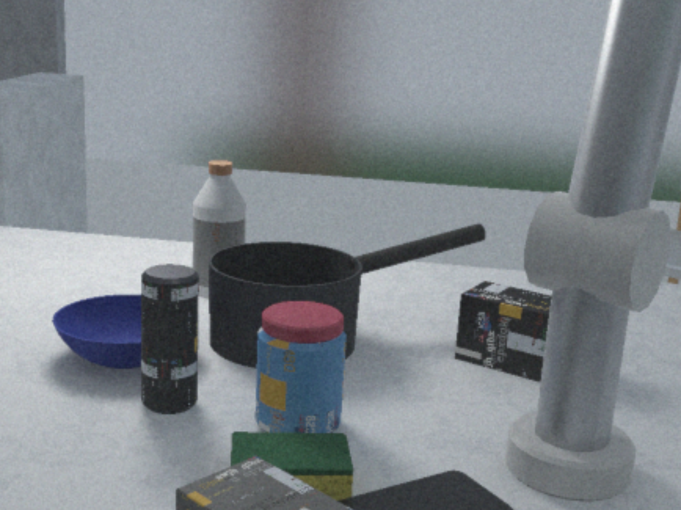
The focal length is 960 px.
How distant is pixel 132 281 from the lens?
126.6cm

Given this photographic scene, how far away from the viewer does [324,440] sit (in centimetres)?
80.1

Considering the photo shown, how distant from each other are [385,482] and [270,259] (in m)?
0.408

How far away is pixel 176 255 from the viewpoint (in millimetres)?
1395

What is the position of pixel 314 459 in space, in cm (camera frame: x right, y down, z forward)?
(-2.1, 16.4, 76.8)

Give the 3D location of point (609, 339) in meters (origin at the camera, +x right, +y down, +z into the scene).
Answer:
(0.214, 0.068, 0.773)

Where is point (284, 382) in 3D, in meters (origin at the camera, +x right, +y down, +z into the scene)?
(-0.049, 0.111, 0.839)

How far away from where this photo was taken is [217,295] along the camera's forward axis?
102.2 cm

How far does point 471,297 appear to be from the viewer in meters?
1.043

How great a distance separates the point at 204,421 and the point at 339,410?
4.98 inches

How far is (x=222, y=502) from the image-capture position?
610 millimetres

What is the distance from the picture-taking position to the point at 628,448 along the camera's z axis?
811 millimetres

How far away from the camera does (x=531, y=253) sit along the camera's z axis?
774 mm

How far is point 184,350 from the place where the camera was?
0.880 m
